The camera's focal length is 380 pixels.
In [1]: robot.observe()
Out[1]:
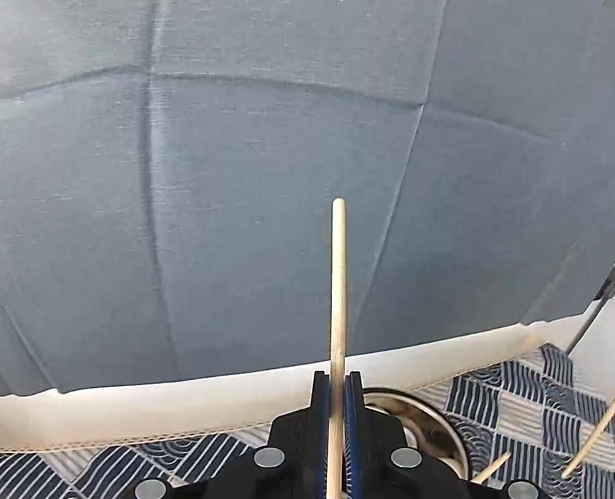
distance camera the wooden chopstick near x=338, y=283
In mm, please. 137
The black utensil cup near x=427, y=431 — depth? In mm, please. 225
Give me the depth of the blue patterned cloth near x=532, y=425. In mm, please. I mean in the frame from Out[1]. 400
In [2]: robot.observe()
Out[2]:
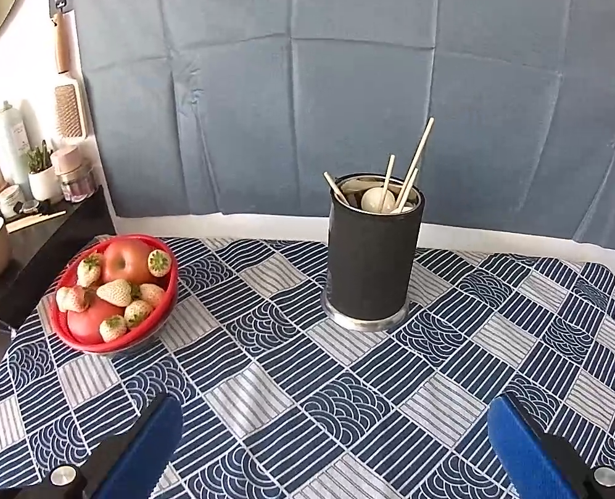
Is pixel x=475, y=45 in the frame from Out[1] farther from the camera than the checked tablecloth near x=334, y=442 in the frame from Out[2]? No.
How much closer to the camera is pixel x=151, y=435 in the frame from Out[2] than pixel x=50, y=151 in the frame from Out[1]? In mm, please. 124
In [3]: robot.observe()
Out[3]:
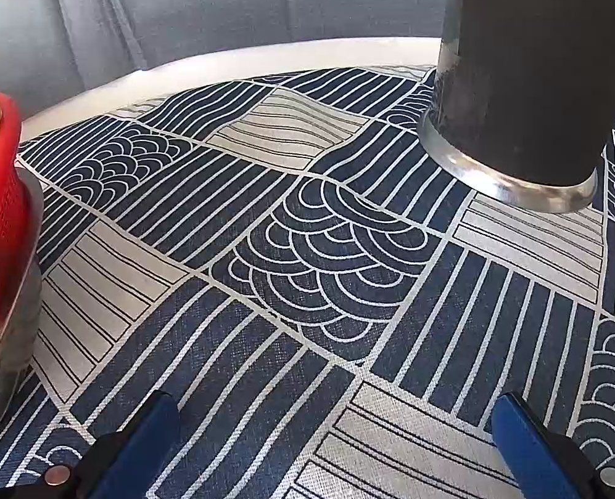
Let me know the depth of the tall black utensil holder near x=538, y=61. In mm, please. 125
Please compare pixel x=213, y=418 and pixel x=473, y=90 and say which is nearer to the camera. pixel x=213, y=418
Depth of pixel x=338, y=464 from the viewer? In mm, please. 97
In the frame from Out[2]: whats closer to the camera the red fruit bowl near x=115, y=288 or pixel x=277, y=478 pixel x=277, y=478
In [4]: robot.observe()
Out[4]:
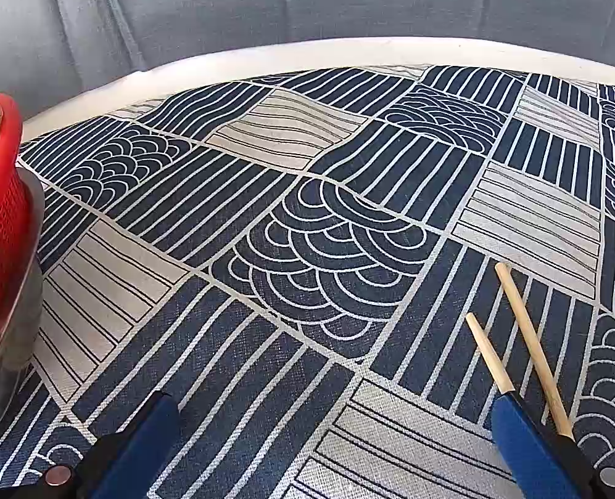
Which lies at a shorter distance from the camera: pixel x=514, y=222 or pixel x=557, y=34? pixel x=514, y=222
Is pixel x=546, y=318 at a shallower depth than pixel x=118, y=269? Yes.
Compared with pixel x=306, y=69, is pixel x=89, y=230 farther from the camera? No.
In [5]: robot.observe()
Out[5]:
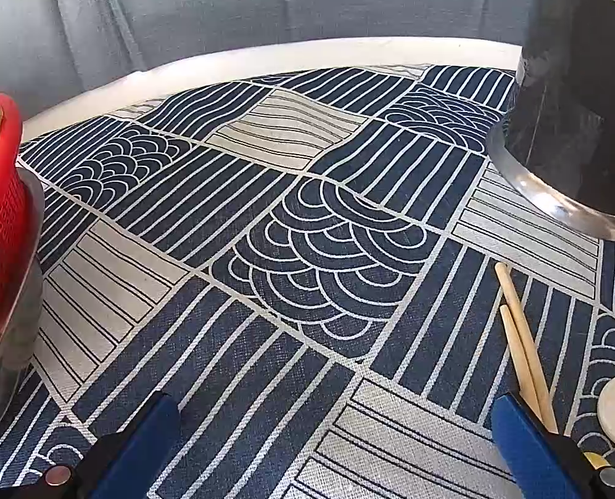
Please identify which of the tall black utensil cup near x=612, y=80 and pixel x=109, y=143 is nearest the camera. tall black utensil cup near x=612, y=80
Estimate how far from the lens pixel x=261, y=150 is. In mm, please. 205
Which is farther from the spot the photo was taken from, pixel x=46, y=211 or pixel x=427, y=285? pixel x=46, y=211
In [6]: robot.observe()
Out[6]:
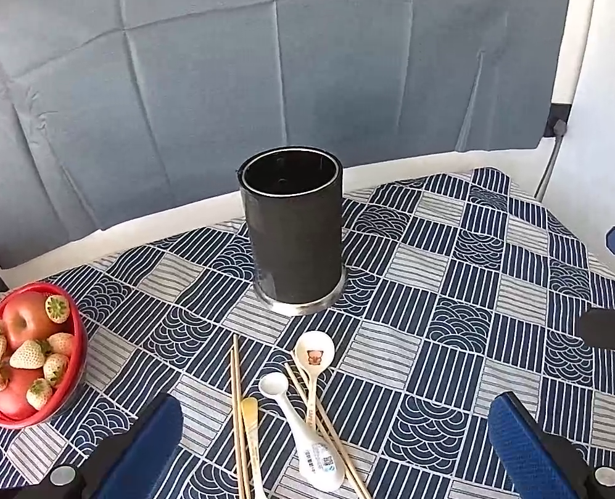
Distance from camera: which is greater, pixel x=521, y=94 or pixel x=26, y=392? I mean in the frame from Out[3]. pixel x=521, y=94
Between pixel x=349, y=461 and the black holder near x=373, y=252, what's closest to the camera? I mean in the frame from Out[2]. pixel x=349, y=461
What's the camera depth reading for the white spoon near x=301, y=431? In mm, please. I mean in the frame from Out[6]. 327
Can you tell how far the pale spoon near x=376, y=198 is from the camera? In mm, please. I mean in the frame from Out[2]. 457
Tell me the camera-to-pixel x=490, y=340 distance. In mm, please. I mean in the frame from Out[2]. 441
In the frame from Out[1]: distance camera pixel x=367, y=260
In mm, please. 360
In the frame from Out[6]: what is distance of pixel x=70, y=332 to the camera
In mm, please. 360
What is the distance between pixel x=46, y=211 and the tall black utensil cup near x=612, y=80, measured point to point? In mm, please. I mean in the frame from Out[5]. 305
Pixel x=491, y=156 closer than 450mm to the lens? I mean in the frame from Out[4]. Yes.
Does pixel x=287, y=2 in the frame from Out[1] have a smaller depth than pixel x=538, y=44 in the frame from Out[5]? No.
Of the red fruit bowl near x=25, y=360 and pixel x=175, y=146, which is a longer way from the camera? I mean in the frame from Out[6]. pixel x=175, y=146
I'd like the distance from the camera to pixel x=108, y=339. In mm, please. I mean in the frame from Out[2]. 365
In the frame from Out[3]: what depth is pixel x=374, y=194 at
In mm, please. 175
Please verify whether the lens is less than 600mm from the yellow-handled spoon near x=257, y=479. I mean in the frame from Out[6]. Yes.
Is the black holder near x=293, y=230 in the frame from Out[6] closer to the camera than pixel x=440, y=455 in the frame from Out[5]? No.
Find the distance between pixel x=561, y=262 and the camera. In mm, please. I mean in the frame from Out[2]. 568
